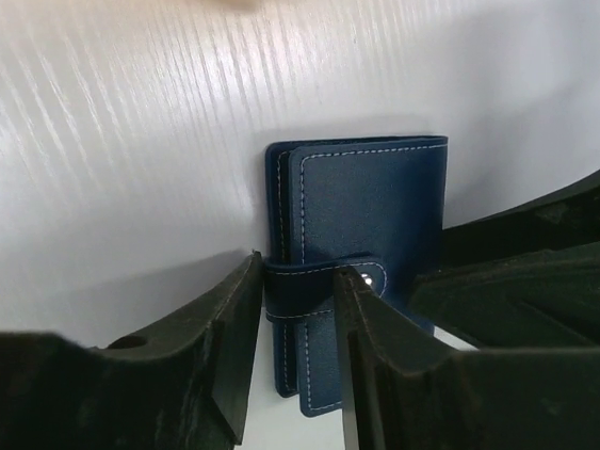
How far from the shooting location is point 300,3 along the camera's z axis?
13.7 centimetres

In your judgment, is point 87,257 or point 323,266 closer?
point 87,257

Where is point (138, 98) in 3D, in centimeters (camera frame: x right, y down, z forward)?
(-4.6, -3.6, 12.1)

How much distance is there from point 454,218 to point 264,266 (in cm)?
10.2

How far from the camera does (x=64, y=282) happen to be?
12.3cm

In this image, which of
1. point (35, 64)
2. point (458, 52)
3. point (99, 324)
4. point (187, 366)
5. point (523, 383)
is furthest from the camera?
point (458, 52)

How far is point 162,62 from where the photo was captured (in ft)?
0.40

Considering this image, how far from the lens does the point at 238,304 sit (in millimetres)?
105

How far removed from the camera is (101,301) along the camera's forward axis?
129 millimetres

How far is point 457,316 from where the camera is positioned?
147 millimetres

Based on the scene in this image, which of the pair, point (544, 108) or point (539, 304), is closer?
point (539, 304)

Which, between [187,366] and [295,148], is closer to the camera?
[187,366]

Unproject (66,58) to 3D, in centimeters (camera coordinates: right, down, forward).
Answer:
(-6.1, -4.4, 11.1)

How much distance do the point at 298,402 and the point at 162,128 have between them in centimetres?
12.1

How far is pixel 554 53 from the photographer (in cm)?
20.6

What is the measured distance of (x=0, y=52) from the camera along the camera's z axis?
0.342 feet

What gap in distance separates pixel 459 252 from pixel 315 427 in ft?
0.33

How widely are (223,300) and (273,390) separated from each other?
3.05 inches

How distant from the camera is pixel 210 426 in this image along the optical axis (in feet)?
0.25

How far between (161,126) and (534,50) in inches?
7.15

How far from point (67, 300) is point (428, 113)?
149 mm

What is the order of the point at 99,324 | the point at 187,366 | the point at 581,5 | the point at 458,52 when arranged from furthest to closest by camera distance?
1. the point at 581,5
2. the point at 458,52
3. the point at 99,324
4. the point at 187,366

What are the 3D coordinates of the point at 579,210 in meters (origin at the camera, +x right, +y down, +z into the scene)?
(0.111, -0.006, 0.160)
